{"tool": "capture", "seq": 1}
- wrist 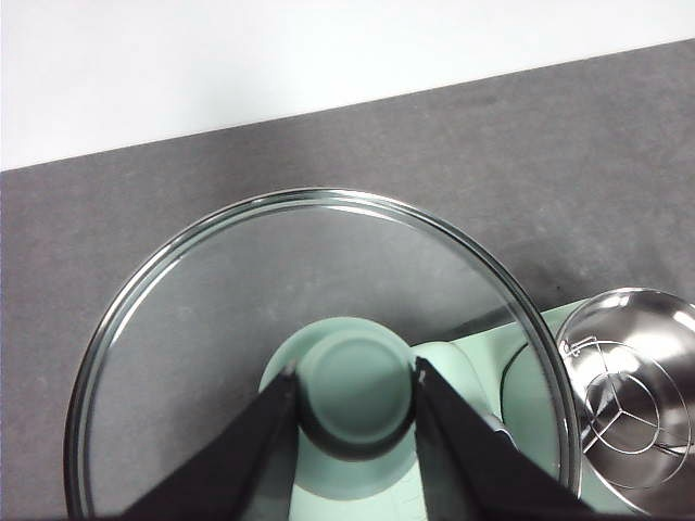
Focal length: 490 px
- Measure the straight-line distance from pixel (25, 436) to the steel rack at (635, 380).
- It comes to 19.9 inches.
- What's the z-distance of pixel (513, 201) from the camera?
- Somewhere near 21.8 inches.
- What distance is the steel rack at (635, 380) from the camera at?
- About 16.0 inches from the camera.
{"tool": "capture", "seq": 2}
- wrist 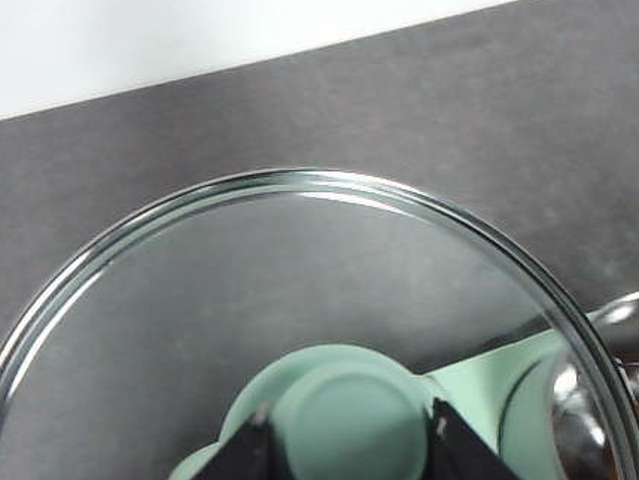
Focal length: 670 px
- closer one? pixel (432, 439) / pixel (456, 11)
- Pixel (432, 439).
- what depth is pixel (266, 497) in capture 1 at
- It's 3.6 inches away.
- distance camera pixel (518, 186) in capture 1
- It's roughly 22.2 inches from the lens.
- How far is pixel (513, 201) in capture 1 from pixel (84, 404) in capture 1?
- 19.4 inches
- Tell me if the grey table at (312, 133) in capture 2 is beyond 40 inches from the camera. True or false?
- false
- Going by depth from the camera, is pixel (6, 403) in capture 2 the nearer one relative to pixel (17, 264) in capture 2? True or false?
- true
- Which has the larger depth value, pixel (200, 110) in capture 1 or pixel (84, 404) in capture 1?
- Pixel (200, 110) in capture 1 is the farther one.
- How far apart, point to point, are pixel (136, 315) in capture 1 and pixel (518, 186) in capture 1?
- My estimate is 19.3 inches.
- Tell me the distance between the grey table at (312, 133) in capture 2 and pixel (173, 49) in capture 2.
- About 5.0 inches apart.
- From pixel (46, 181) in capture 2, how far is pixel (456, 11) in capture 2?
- Straight line: 15.3 inches.
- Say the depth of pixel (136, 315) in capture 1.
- 6.2 inches, roughly.
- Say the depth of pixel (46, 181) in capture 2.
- About 20.8 inches from the camera.
